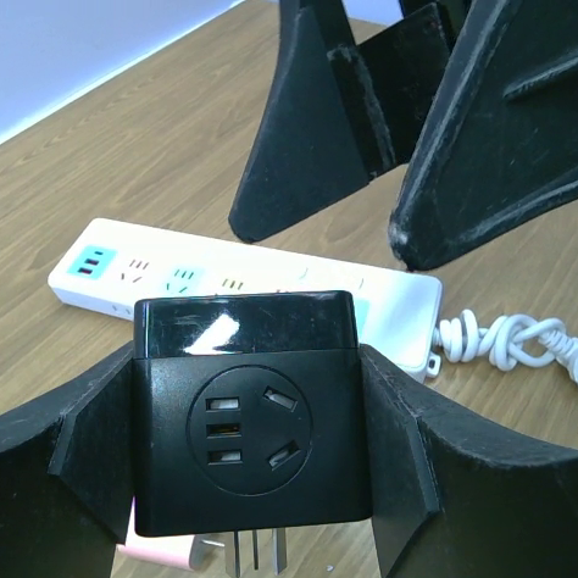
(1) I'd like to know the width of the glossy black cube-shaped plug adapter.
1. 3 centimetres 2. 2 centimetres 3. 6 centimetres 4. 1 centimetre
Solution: 3.
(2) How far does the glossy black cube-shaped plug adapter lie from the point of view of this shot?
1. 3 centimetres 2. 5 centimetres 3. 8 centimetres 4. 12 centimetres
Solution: 4.
